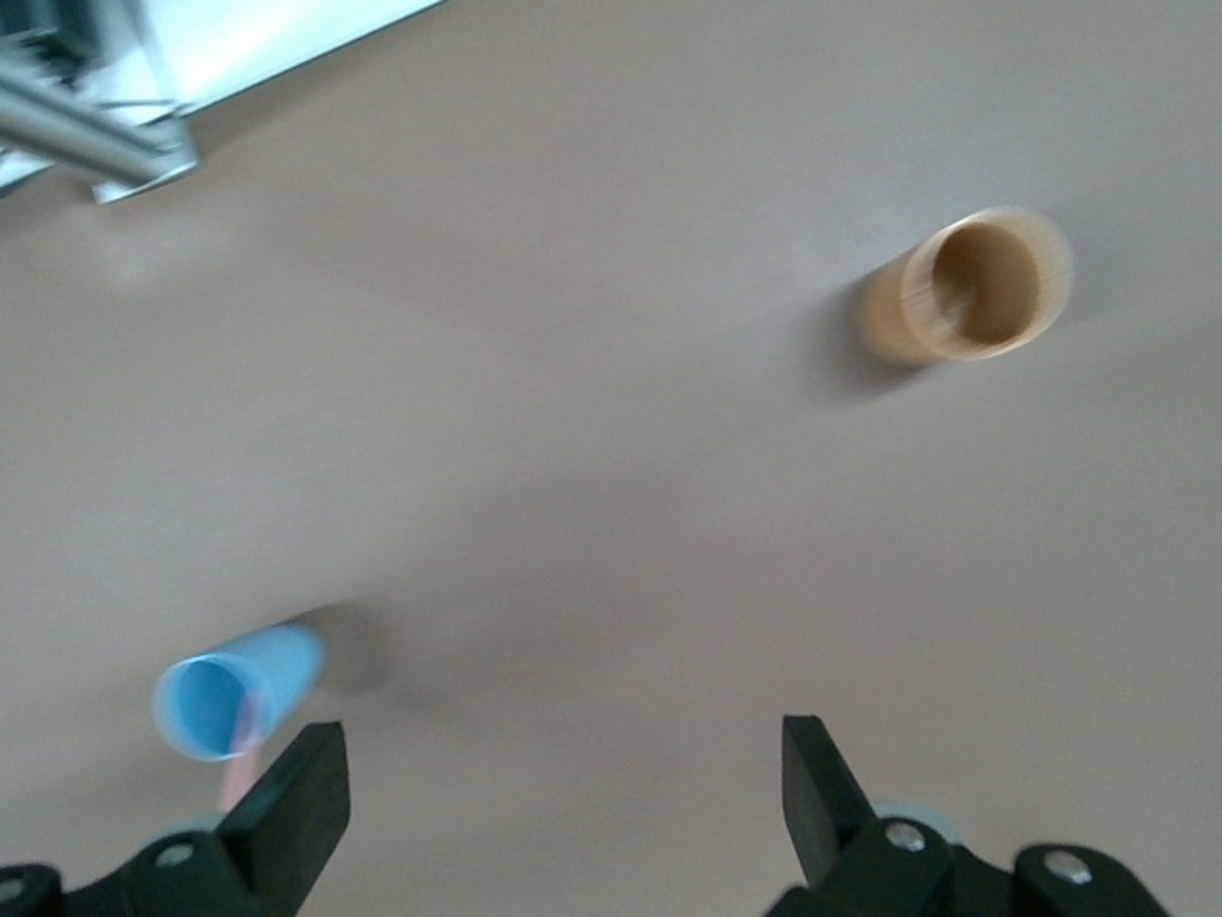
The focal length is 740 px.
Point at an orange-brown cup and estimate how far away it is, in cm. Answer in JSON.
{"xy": [976, 285], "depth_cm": 50.9}
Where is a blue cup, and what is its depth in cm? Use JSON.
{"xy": [233, 700], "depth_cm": 58.7}
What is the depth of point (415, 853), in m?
0.64
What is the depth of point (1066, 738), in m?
0.57
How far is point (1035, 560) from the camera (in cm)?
55.6
